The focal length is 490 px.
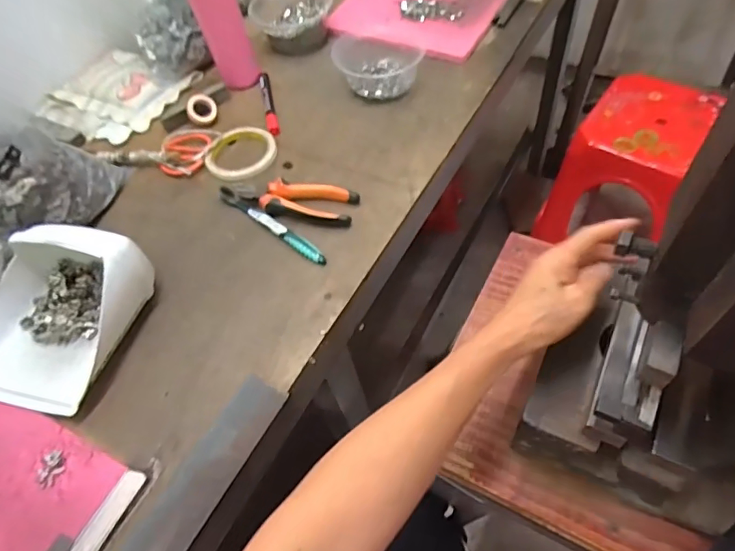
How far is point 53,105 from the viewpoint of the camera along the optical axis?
76.7cm

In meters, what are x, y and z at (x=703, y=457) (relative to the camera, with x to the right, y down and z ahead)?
(0.263, 0.142, 0.370)

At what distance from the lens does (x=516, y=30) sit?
0.780m

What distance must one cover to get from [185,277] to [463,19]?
23.61 inches

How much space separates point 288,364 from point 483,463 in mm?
212

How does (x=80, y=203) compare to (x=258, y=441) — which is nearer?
(x=258, y=441)

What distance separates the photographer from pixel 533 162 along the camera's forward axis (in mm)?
1453

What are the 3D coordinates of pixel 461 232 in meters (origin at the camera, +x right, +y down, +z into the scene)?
(0.282, -0.128, 1.449)

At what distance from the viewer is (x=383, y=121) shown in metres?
0.704

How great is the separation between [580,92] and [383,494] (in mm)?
1287

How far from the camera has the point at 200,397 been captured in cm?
50.2

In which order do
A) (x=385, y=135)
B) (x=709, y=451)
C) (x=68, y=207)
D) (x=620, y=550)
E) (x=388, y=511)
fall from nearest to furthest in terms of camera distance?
(x=388, y=511)
(x=709, y=451)
(x=620, y=550)
(x=68, y=207)
(x=385, y=135)

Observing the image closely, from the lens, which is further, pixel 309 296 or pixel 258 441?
pixel 309 296

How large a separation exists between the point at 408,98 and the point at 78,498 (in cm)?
61.7

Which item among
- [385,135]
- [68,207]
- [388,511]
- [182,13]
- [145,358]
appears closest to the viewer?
[388,511]

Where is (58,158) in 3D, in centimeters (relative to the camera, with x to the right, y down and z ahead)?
(-34.9, -13.2, 58.7)

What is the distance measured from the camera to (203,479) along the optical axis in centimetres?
44.9

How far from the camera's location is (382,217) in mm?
602

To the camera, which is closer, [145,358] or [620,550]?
[620,550]

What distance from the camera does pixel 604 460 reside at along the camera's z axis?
1.361ft

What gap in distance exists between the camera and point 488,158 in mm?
1455

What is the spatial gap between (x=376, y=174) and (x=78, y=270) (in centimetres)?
36.1

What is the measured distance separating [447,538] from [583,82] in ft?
3.888
